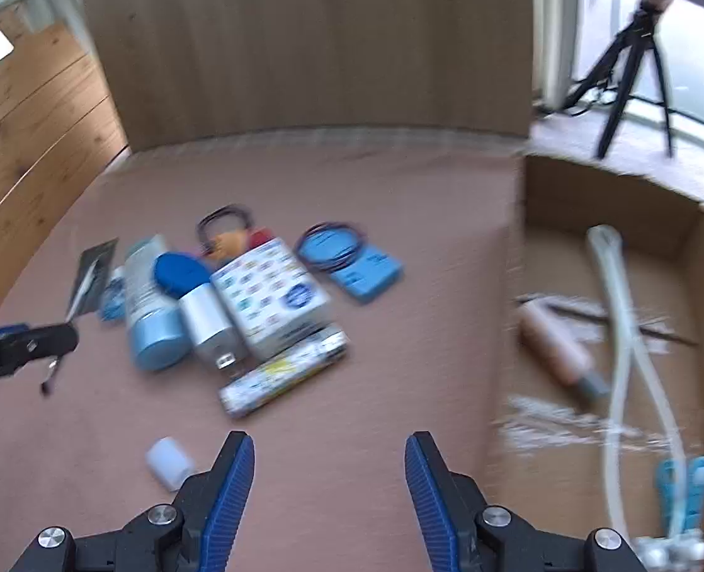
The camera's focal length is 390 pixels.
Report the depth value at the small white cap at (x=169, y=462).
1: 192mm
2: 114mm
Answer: 1
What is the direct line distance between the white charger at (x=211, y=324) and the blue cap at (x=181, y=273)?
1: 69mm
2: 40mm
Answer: 1
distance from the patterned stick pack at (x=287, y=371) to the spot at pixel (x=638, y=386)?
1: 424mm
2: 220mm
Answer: 2
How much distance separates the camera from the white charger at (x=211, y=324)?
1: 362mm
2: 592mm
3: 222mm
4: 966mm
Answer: 3
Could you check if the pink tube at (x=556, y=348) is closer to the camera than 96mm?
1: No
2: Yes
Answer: 1
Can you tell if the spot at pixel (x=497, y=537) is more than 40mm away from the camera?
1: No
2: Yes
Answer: 2
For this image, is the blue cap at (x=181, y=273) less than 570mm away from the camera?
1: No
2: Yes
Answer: 2
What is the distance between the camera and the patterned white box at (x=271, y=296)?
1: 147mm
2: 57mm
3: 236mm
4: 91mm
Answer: 3
